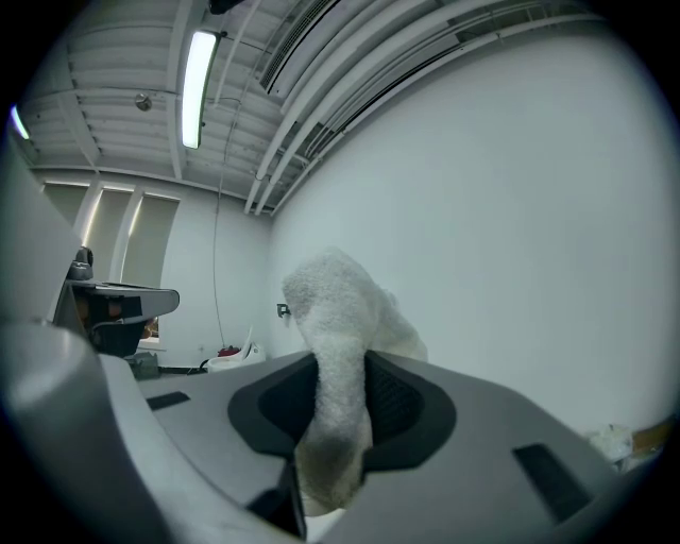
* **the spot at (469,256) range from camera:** 1.6 feet
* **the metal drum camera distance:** not visible
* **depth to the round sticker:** not in view
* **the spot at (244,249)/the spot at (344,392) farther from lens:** the spot at (244,249)
